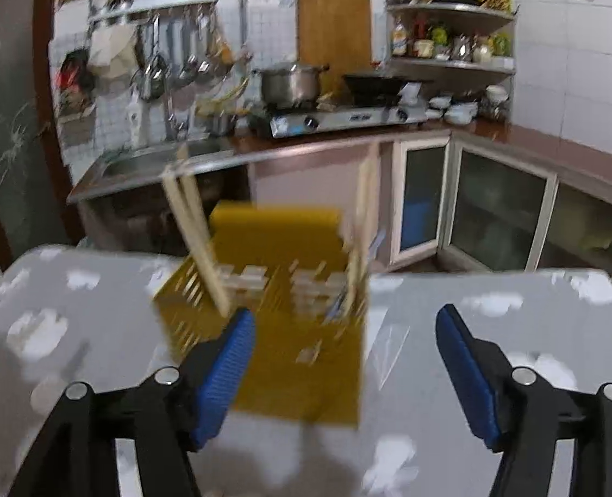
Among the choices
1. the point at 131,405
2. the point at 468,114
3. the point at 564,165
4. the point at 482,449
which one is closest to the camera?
the point at 131,405

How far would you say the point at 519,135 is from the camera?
4.118ft

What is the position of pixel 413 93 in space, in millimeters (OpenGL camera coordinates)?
(557, 812, -1563)

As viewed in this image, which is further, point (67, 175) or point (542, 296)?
point (67, 175)

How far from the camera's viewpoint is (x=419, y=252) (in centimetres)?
160.0

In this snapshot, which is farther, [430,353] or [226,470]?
[430,353]

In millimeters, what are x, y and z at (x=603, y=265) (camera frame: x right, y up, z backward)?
(1056, -88, -848)

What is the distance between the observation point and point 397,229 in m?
1.475

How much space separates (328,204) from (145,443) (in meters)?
1.285

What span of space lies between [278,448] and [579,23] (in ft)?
6.346

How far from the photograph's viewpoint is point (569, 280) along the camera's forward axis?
375 mm

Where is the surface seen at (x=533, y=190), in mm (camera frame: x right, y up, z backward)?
(857, 209, -1043)

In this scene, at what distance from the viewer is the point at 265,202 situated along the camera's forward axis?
1181mm

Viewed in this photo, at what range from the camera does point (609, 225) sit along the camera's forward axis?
2.606 feet

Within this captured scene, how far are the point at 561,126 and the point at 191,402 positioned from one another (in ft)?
6.248

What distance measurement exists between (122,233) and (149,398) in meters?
1.439

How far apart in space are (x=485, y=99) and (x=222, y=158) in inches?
57.70

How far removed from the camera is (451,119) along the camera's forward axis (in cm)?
144.6

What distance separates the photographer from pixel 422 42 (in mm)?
1489

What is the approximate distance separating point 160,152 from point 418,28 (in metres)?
1.472

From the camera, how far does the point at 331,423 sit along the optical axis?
0.259 m

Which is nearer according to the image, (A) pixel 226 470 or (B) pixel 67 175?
(A) pixel 226 470

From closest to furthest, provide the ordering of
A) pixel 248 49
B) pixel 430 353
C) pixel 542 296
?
1. pixel 430 353
2. pixel 542 296
3. pixel 248 49
